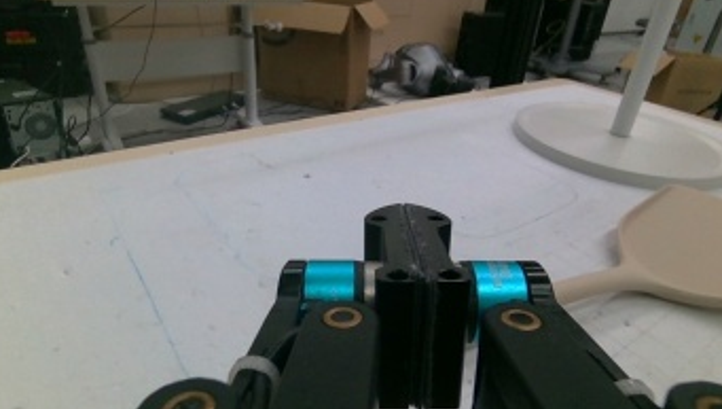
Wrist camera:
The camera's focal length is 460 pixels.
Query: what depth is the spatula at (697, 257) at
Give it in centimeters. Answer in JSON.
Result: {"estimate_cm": 28.2}
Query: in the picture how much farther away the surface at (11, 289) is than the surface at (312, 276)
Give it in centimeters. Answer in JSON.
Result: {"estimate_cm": 14.9}
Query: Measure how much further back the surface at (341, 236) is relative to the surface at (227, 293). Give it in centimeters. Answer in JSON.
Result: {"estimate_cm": 5.6}
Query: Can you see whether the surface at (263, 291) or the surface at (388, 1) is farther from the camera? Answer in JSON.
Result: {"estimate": "surface at (388, 1)"}
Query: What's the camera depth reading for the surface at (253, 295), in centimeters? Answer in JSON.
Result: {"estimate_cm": 24.4}
